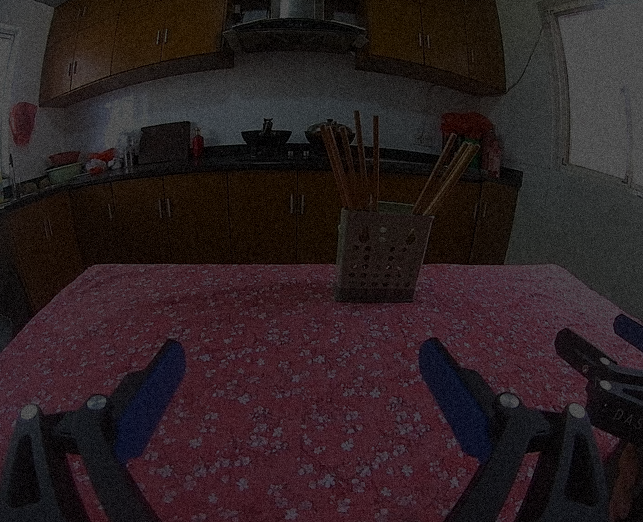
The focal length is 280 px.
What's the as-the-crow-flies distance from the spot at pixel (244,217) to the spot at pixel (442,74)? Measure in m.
1.71
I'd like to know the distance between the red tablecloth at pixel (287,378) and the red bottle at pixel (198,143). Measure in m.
1.95
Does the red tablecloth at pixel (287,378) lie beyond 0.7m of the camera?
nope
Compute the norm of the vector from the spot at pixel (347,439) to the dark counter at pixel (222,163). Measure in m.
1.54
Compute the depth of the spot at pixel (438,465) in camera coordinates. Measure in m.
0.18
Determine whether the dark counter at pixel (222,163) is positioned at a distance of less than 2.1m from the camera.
yep
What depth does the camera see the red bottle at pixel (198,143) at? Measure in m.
1.76
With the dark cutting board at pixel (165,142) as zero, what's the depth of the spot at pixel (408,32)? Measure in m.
-0.37
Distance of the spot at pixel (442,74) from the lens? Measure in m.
1.57
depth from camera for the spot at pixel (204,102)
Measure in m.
1.73
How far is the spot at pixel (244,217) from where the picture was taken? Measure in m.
1.54
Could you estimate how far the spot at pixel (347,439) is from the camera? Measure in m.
0.21
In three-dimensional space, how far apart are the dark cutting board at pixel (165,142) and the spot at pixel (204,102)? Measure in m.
0.42
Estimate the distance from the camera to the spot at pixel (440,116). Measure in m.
1.97
